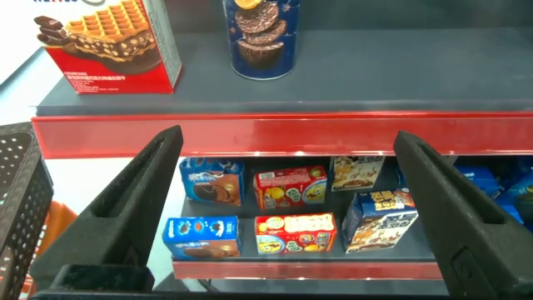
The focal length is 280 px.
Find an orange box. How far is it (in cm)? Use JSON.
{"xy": [295, 233], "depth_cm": 52.8}
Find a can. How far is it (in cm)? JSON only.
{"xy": [261, 20], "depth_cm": 23.9}
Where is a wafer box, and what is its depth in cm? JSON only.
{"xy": [106, 37], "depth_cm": 22.7}
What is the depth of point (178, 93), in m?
0.263
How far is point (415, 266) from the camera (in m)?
0.545
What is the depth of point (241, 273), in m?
0.578
